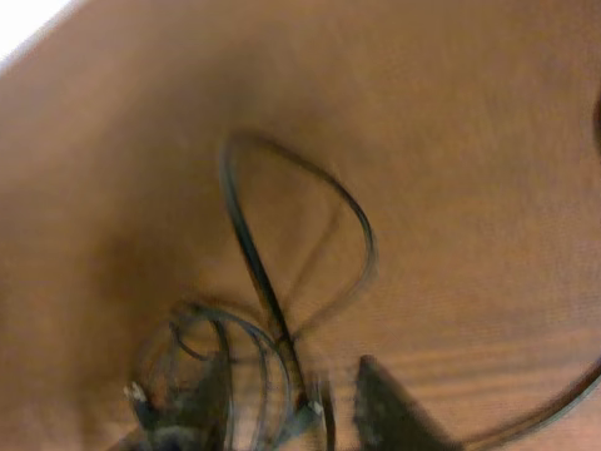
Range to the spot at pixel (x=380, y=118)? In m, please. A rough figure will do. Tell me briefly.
The z-distance from the camera to the spot at pixel (x=380, y=118) is 0.26 metres.
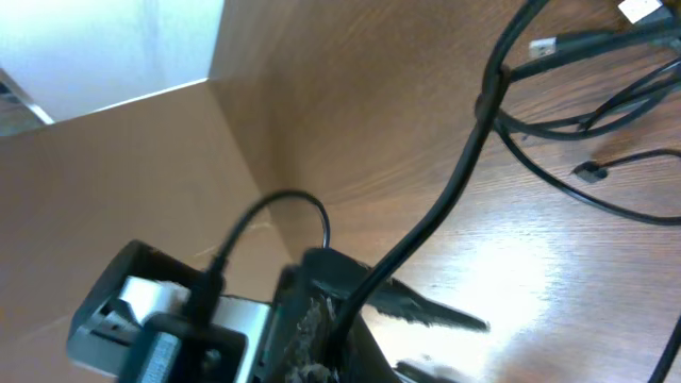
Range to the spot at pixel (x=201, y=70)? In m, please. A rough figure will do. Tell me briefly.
The z-distance from the camera to the spot at pixel (x=201, y=70) is 0.86 metres.
